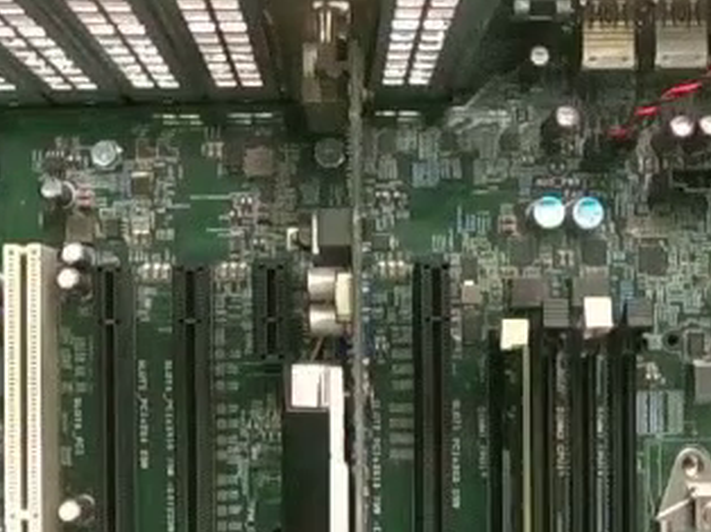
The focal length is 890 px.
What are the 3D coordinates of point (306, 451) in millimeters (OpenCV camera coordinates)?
(-8, 32, 150)

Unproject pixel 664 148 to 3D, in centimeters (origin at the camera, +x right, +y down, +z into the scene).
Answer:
(7.9, -3.0, 23.3)

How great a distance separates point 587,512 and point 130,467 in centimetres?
11.7

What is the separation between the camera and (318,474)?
5.88 inches

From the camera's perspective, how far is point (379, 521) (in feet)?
0.736

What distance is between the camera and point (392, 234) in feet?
0.764

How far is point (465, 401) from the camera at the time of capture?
0.750 feet

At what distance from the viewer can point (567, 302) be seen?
8.46 inches

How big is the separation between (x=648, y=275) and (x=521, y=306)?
35 mm

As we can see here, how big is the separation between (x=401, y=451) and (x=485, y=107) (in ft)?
0.301

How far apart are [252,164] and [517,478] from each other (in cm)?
10.5

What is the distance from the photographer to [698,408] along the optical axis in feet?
0.754

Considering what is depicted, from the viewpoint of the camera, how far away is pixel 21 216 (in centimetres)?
23.2

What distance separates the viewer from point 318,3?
170 mm

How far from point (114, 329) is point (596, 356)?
12.1 centimetres

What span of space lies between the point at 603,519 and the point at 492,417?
0.038 meters

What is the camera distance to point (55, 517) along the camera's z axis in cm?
21.9

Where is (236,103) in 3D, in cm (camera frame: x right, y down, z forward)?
(-3.1, -4.2, 23.5)
